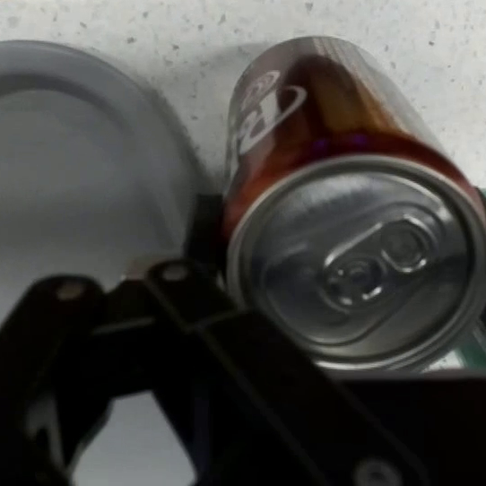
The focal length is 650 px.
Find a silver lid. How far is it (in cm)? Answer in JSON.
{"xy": [362, 240], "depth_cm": 13.8}
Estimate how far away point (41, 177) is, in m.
0.256
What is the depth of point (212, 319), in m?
0.100
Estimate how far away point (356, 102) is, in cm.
15.3
